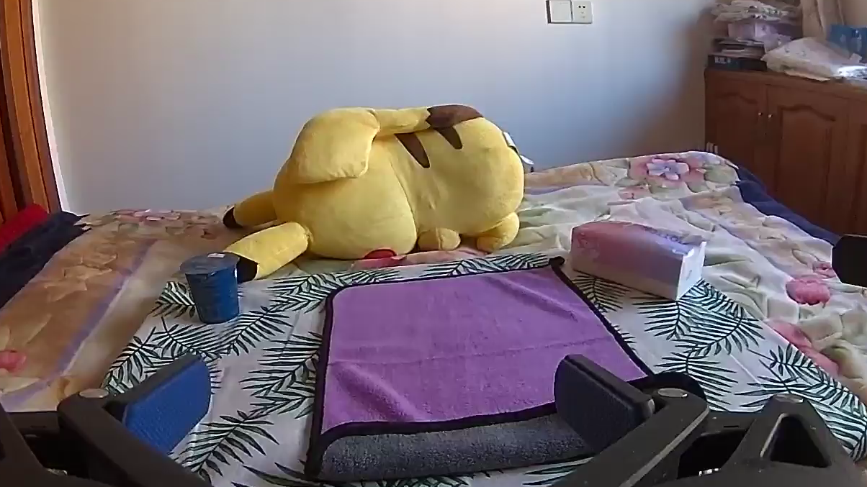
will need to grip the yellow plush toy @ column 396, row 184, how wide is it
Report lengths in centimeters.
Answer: About 20.8cm.
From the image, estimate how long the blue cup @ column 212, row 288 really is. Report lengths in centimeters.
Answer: About 8.0cm.
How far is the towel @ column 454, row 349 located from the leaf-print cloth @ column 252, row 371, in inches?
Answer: About 7.4in.
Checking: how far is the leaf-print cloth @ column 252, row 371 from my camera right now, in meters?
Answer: About 0.475m.
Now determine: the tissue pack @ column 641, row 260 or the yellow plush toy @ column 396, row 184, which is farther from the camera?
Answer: The yellow plush toy.
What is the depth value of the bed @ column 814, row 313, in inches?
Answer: About 19.2in.
